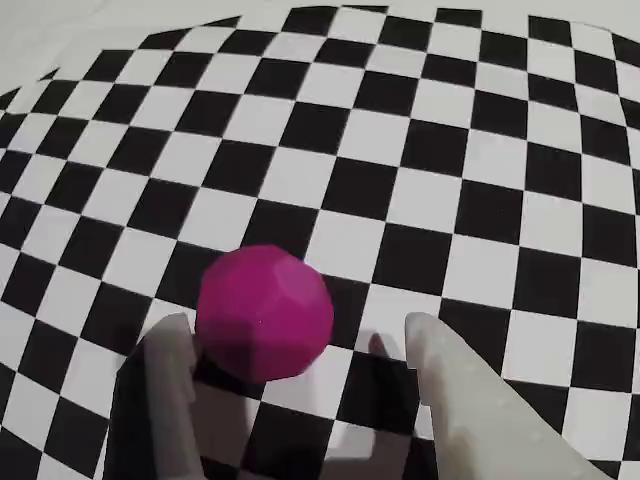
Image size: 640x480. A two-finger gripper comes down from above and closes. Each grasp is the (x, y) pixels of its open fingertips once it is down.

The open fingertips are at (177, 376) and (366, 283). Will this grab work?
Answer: Yes

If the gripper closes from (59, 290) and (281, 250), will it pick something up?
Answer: No

